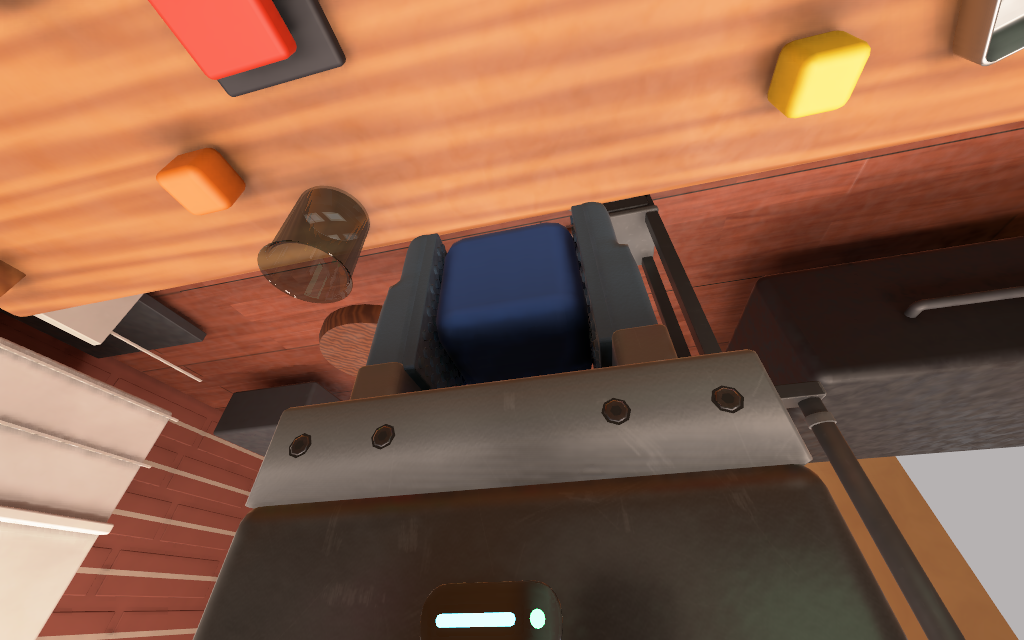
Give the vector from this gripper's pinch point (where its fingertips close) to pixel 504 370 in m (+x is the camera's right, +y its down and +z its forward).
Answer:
(-0.003, 0.036, -0.023)

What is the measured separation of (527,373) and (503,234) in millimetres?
44

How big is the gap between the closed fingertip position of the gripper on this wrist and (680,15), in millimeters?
262

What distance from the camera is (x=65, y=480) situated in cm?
125.2

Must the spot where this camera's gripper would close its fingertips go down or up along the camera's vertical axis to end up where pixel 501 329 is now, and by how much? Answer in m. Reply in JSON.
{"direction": "down", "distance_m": 0.023}

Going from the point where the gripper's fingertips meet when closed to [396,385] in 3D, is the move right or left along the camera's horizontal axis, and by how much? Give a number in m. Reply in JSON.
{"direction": "left", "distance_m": 0.027}

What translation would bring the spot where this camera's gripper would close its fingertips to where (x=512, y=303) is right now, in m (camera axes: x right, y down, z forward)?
(-0.001, 0.017, -0.036)

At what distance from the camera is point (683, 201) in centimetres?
131.2

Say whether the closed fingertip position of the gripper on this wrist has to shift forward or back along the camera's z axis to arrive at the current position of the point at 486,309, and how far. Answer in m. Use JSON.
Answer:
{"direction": "back", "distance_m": 0.035}

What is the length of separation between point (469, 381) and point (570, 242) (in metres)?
0.05

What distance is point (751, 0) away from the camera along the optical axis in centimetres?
25.1

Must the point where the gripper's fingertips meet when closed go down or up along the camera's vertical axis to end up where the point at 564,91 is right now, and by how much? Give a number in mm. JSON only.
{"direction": "up", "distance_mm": 165}

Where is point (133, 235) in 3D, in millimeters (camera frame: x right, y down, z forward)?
(-417, -93, 396)

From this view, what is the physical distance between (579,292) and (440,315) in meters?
0.04

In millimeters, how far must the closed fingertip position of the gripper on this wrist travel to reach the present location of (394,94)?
249

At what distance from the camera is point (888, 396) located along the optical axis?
3.615 feet

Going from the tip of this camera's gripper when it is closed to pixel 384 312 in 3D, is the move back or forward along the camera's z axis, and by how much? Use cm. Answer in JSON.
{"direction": "back", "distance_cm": 3.1}

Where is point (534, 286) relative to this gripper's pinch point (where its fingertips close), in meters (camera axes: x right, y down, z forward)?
(0.005, 0.012, -0.034)

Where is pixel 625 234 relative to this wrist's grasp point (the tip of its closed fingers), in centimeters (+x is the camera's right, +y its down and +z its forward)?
(26.7, -18.1, 72.2)

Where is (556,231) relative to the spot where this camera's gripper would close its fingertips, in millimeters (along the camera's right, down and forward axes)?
(12, -6, -21)
